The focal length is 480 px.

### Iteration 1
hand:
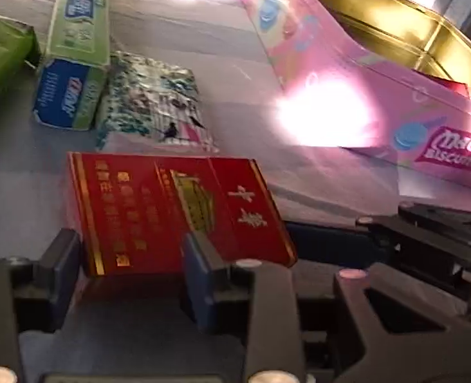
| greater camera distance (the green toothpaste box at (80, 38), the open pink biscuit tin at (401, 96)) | the open pink biscuit tin |
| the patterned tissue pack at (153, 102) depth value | 0.218 m |
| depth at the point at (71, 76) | 0.193 m |
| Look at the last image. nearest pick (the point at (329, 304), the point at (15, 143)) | the point at (329, 304) |

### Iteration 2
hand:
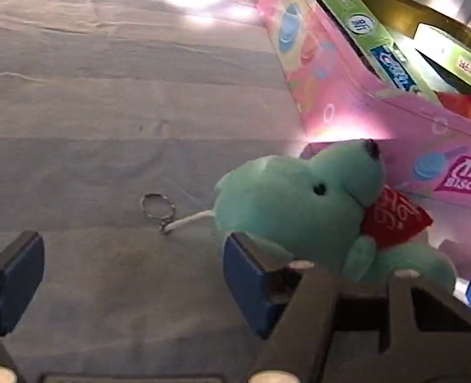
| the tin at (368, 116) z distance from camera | 0.274 m |
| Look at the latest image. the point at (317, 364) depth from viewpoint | 0.072 m |
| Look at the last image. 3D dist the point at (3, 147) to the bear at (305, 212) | 0.142 m |
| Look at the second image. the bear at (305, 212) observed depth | 0.184 m |
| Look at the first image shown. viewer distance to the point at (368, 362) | 0.070 m |
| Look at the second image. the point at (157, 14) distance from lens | 0.379 m |
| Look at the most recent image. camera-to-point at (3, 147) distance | 0.210 m |
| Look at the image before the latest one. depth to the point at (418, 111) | 0.301 m |
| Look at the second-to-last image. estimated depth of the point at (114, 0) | 0.343 m |
